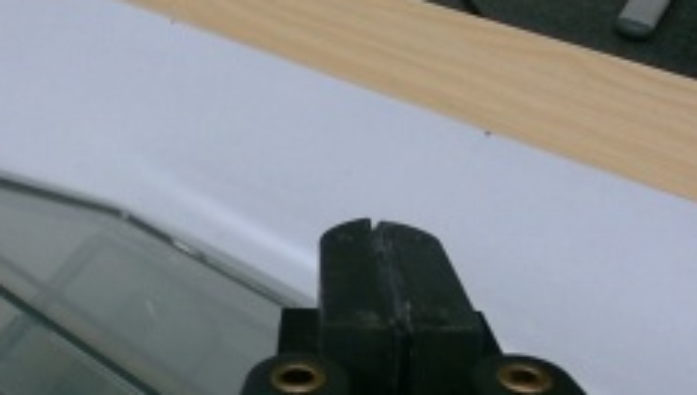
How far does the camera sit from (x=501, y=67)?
1.225ft

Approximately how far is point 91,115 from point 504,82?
0.225 meters

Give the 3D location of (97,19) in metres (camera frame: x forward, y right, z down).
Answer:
(0.395, -0.153, -0.108)

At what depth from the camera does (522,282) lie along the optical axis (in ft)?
0.867

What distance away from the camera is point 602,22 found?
1347mm

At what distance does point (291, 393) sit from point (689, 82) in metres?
0.354

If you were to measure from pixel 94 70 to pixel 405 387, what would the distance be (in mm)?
341

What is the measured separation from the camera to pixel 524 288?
26.3 cm

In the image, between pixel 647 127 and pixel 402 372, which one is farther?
pixel 647 127

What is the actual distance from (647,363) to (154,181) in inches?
8.96

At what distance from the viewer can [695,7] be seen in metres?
1.353

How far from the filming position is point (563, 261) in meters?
0.269

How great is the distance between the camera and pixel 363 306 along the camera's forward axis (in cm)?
8.0

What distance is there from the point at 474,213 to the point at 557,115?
96 mm

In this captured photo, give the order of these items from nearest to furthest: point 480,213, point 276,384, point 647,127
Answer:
1. point 276,384
2. point 480,213
3. point 647,127

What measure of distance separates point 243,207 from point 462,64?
15.9cm

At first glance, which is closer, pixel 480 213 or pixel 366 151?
pixel 480 213

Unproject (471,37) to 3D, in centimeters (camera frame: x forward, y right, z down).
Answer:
(39.0, 7.1, -9.3)

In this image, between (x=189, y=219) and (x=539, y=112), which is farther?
(x=539, y=112)

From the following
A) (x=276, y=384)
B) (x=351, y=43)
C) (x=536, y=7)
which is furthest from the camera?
(x=536, y=7)

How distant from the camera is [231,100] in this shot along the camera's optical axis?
0.344 metres

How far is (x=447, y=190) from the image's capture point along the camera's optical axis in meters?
0.296

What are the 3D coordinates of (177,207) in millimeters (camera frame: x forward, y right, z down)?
(301, -80, 5)
